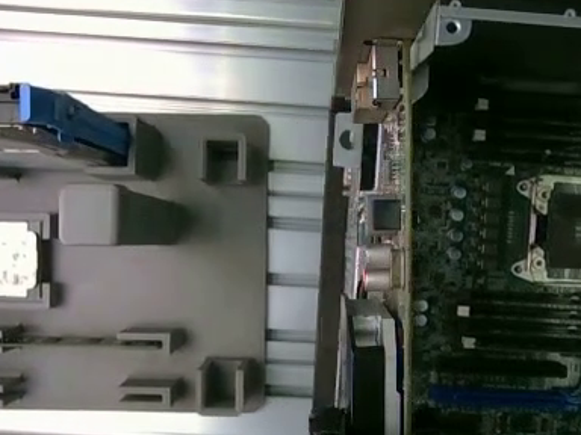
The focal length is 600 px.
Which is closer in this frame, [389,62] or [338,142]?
[389,62]

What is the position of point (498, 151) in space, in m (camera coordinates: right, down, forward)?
(0.140, -0.045, 0.394)

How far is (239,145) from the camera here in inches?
15.14

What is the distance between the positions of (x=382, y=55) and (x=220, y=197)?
28.4 centimetres

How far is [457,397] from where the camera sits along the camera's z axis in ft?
1.272

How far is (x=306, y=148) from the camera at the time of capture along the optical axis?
0.425 m

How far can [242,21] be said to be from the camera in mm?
431

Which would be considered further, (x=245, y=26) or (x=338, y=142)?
(x=245, y=26)

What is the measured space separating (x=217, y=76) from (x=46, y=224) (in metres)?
0.155

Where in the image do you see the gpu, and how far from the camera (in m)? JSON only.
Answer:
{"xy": [368, 388], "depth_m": 0.138}

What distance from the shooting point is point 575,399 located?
0.381 meters

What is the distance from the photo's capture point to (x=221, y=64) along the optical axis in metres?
0.431

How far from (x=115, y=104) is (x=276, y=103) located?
11.3 cm

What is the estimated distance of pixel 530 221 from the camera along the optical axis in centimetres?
39.2

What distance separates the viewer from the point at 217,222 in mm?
421

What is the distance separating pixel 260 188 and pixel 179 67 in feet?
0.340

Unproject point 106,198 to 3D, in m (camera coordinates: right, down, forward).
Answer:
(-0.084, -0.008, 0.283)

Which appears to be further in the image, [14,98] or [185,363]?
[185,363]
